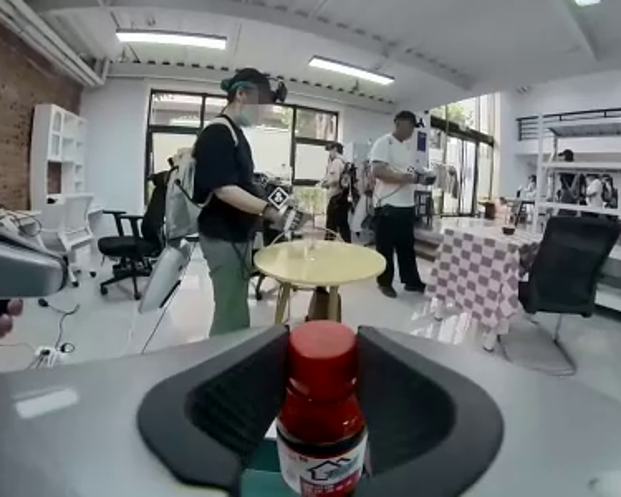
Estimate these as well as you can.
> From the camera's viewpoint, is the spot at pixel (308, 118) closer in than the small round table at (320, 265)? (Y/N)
N.
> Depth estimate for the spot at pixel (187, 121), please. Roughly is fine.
3.9 metres.
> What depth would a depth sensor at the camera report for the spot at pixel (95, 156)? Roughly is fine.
3.4 metres.
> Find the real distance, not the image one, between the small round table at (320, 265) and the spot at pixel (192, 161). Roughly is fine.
0.7 metres.
